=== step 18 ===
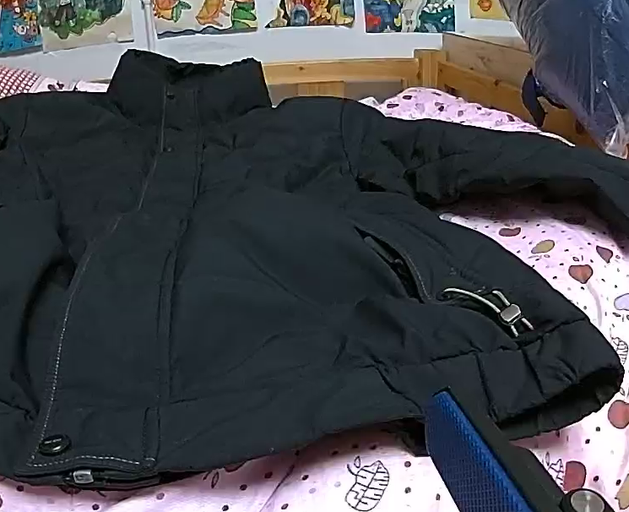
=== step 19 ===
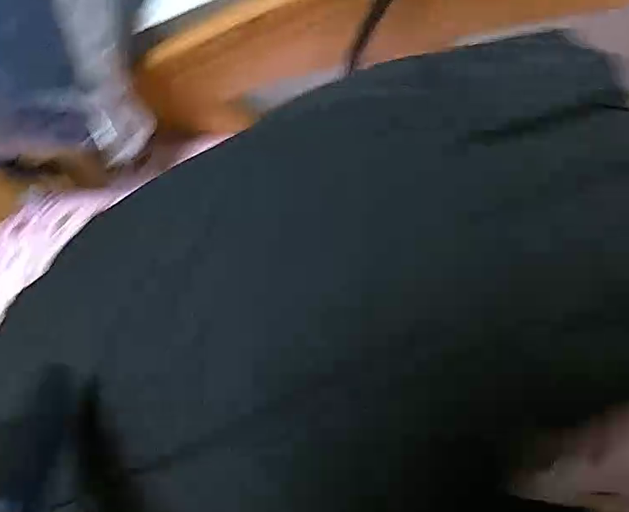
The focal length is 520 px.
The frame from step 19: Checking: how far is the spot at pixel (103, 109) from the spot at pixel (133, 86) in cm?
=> 2.4
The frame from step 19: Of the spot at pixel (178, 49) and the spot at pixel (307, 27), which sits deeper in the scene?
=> spot at pixel (178, 49)
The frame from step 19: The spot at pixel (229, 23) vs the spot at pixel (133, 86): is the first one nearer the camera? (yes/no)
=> yes
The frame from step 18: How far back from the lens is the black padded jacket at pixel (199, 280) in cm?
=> 27.4
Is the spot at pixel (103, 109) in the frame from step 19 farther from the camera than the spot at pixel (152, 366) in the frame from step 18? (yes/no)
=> yes
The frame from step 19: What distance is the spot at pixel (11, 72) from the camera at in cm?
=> 24.4
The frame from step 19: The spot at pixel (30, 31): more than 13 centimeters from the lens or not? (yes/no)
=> yes
